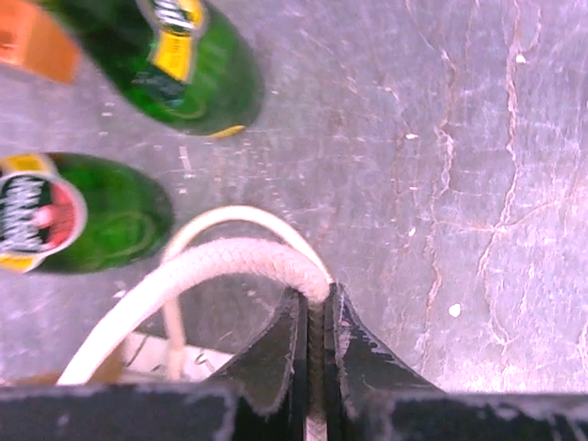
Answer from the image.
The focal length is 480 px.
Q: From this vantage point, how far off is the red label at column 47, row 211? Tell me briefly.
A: 8.6 in or so.
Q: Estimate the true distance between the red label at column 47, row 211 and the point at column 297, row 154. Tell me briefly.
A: Looks like 5.9 in.
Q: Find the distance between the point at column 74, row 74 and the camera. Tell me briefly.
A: 13.6 in, roughly.
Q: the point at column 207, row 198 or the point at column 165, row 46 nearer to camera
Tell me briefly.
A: That's the point at column 165, row 46.
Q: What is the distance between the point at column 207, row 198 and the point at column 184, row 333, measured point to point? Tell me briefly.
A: roughly 3.6 in
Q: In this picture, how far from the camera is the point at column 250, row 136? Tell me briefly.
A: About 12.5 in.
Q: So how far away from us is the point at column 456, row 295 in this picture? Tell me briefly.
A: Roughly 11.4 in from the viewpoint.
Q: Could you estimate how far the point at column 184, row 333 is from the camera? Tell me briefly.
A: Maybe 12.9 in.
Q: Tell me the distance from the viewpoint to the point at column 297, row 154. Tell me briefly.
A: The depth is 12.3 in.
